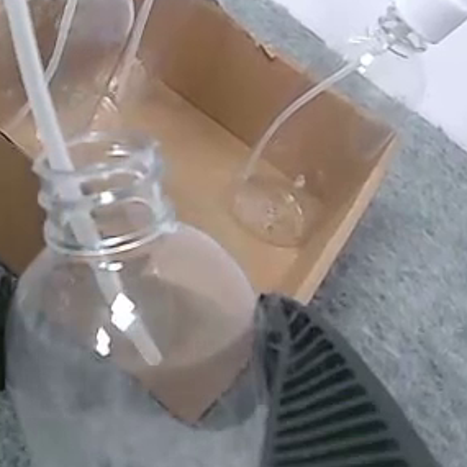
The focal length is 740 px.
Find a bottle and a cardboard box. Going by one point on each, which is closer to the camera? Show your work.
Bottle: pixel (143, 449), depth ~ 11.6 cm
Cardboard box: pixel (223, 89), depth ~ 35.5 cm
Compare the depths: 11.6 < 35.5
Answer: bottle
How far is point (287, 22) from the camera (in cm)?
47.8
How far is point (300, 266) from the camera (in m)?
0.27
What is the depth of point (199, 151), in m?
0.34
